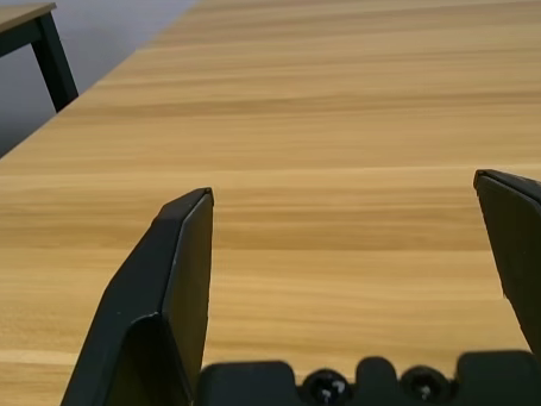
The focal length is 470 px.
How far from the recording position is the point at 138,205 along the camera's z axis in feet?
0.952

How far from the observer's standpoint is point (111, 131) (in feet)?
1.265

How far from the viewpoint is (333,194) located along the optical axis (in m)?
0.275

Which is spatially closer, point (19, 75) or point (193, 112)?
point (193, 112)

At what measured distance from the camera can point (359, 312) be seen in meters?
0.202

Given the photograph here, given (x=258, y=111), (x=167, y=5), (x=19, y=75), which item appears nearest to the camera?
(x=258, y=111)

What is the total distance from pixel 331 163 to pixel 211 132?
0.349 feet

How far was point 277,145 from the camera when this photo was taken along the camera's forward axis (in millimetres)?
333

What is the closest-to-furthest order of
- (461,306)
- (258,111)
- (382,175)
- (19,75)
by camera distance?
(461,306) → (382,175) → (258,111) → (19,75)

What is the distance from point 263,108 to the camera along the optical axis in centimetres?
38.9

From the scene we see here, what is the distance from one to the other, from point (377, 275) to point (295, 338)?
51mm

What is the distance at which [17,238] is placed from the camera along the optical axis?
0.277 meters

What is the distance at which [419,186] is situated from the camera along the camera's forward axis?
0.891 feet

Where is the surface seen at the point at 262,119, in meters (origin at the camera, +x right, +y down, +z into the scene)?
(-0.006, -0.066, 0.372)

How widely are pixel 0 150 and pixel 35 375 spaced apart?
62.02 inches

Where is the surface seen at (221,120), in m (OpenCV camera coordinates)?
(-0.039, -0.066, 0.378)

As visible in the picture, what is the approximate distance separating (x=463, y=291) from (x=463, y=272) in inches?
0.47

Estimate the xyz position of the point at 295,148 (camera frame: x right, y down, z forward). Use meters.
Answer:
(0.018, -0.038, 0.327)

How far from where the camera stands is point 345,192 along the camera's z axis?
27.6 cm

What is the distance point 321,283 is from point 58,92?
2.924ft

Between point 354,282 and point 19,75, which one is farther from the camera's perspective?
point 19,75

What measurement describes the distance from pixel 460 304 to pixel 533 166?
0.128 metres

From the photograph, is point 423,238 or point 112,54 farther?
point 112,54
